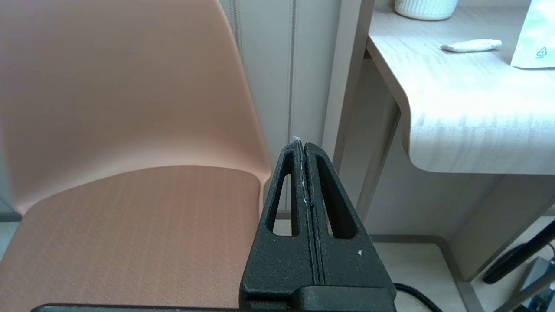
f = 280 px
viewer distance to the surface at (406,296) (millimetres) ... 877
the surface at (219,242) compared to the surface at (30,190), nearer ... surface at (219,242)
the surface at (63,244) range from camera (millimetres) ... 481
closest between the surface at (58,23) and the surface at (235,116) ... surface at (58,23)
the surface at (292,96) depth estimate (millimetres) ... 629
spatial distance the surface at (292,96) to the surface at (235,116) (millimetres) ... 146
